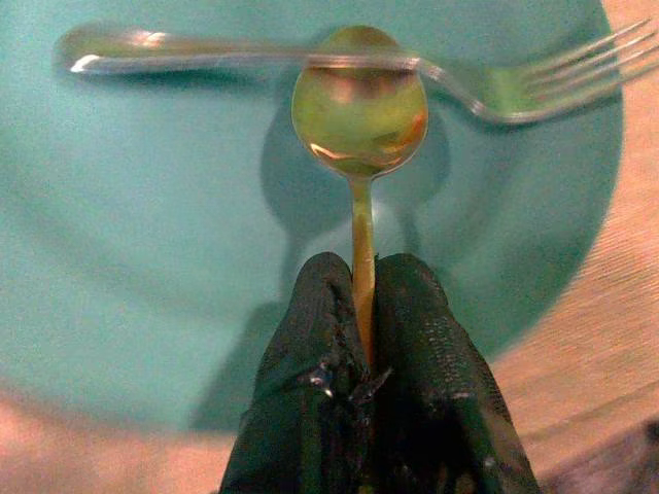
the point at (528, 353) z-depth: 12.7 cm
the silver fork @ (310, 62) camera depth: 12.7 cm
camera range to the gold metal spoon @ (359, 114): 11.9 cm
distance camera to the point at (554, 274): 11.7 cm
